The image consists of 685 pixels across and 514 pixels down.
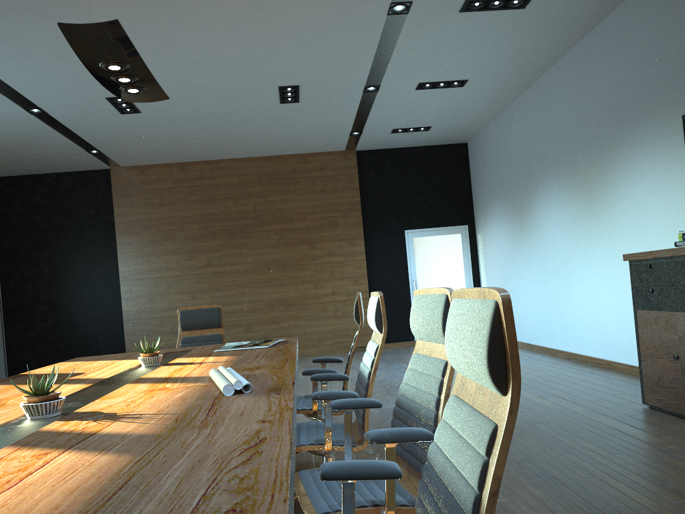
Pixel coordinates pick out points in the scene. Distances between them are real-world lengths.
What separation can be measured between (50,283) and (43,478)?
10.4 m

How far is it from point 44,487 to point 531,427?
3.84m

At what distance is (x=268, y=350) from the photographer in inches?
153

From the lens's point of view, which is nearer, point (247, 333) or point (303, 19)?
point (303, 19)

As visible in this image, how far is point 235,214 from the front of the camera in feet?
35.2

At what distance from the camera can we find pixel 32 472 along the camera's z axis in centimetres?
134

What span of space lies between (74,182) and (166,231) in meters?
1.87

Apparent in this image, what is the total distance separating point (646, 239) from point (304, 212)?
630 cm

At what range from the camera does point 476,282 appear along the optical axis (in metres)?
11.1

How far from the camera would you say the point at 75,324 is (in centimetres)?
1059

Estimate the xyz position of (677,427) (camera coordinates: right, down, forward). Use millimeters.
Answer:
(2301, 984, 4064)

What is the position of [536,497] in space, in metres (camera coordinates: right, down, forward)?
(0.99, 1.09, 3.03)

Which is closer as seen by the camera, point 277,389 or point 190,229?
point 277,389

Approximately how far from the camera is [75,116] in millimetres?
7717

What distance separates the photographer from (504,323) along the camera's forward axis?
3.64ft

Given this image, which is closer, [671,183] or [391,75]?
[671,183]

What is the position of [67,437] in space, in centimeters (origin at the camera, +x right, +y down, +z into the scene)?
(-78, 43, 168)

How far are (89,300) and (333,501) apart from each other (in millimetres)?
9705

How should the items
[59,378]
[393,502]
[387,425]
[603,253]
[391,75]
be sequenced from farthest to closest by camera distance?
[391,75]
[603,253]
[387,425]
[59,378]
[393,502]

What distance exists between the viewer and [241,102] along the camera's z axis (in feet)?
25.4

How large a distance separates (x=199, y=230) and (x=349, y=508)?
958cm

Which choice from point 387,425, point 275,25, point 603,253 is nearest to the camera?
point 387,425

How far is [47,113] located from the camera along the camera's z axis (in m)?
7.50
